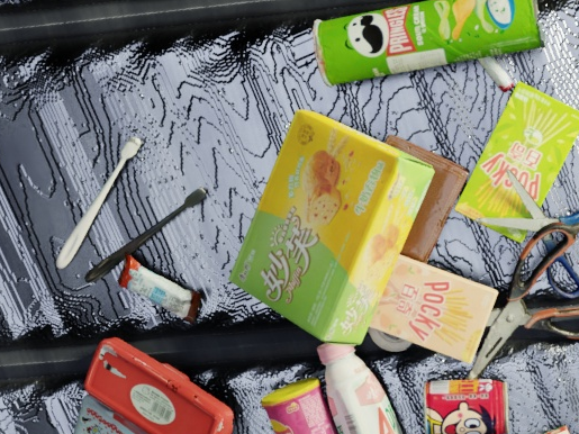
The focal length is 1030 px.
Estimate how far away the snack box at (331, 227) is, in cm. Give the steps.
Edges: (370, 136), (290, 321)
Physical size parallel to the image plane ≈ 21.5 cm
Size in pixels = sqrt((370 - 290)^2 + (321 - 136)^2) = 202 px
Distance = focal length * physical size / size in pixels = 1030 * 21.5 / 202 = 109.6 cm
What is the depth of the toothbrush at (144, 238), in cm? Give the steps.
Edges: (86, 280), (207, 190)
Physical size parallel to the image plane ≈ 17.4 cm
Size in pixels = sqrt((207 - 86)^2 + (280 - 190)^2) = 151 px
Distance = focal length * physical size / size in pixels = 1030 * 17.4 / 151 = 118.7 cm
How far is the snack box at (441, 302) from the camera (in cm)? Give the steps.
Edges: (381, 296), (483, 333)
Physical size parallel to the image plane ≈ 11.8 cm
Size in pixels = sqrt((483 - 381)^2 + (333 - 296)^2) = 109 px
Distance = focal length * physical size / size in pixels = 1030 * 11.8 / 109 = 111.5 cm
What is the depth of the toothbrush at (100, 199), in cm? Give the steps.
Edges: (137, 137), (58, 268)
Physical size parallel to the image plane ≈ 17.6 cm
Size in pixels = sqrt((137 - 58)^2 + (268 - 137)^2) = 153 px
Distance = focal length * physical size / size in pixels = 1030 * 17.6 / 153 = 118.5 cm
